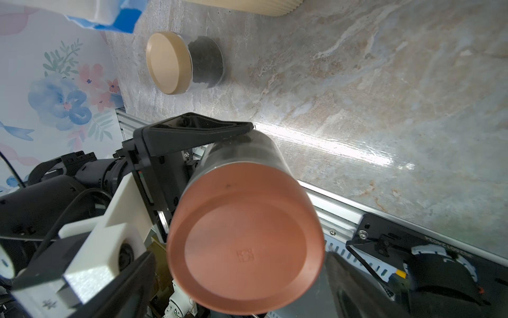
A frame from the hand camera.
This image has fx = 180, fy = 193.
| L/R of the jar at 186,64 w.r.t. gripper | Left. |
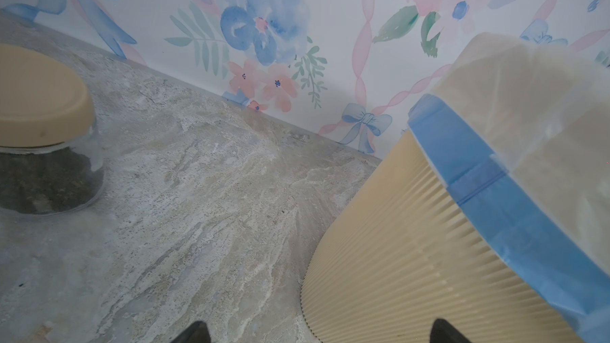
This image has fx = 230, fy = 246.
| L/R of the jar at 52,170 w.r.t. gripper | Left. |
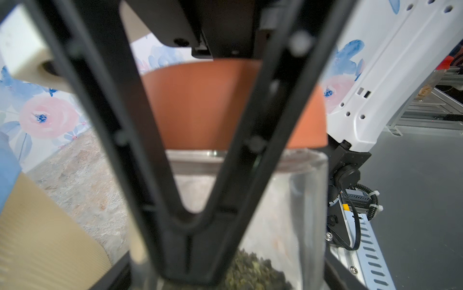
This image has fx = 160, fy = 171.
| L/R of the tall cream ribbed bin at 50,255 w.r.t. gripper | Left. |
